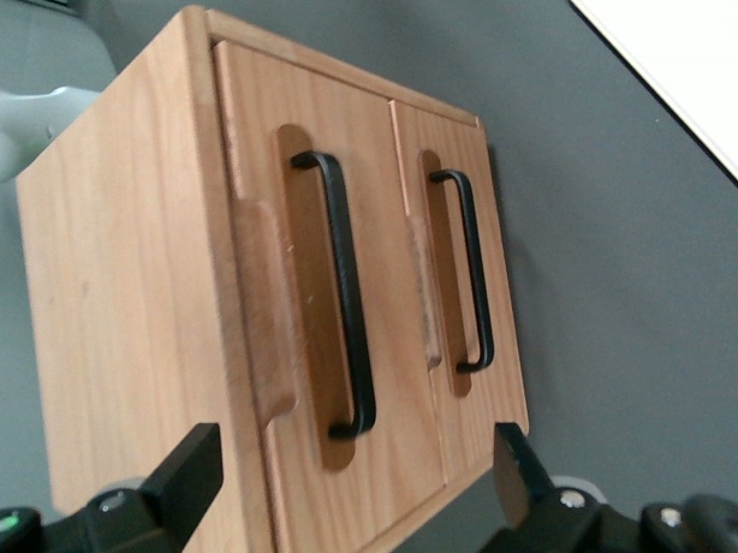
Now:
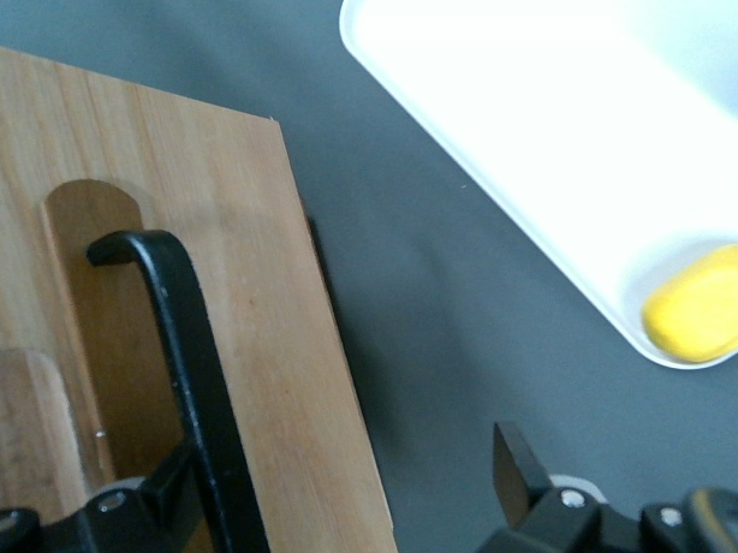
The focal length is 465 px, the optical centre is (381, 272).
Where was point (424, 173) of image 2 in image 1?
[620, 106]
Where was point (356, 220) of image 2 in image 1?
[540, 148]
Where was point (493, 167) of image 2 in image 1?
[696, 101]
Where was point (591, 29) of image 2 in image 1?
out of view
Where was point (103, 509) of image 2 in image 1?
on the gripper
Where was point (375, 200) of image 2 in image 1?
[563, 129]
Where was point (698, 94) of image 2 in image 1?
out of view
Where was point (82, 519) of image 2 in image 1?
on the gripper
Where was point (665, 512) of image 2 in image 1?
on the gripper
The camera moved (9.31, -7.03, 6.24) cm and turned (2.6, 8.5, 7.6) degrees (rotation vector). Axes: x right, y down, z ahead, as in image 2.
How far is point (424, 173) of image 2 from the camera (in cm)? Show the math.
Same point in image 1: (620, 106)
Lens distortion: small
With the camera's turn undone = (620, 106) rotated by (-2.6, -8.5, -7.6) degrees = (515, 115)
Parallax in x = 515 - 424 = 91 px
Pixels from centre = 515 - 381 = 134 px
Depth = (focal length * move right - pixels from centre * move ahead) / parallax = (465 * 9.31 - 134 * 6.24) / 91 = (4329.15 - 836.16) / 91 = 3492.99 / 91 = 38.4 cm
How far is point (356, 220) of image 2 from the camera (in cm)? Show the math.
Same point in image 1: (540, 148)
Lens distortion: small
With the camera's turn undone = (540, 148) rotated by (-2.6, -8.5, -7.6) degrees = (450, 160)
Parallax in x = 450 - 356 = 94 px
Pixels from centre = 450 - 381 = 69 px
Depth = (focal length * move right - pixels from centre * move ahead) / parallax = (465 * 9.31 - 69 * 6.24) / 94 = (4329.15 - 430.56) / 94 = 3898.59 / 94 = 41.5 cm
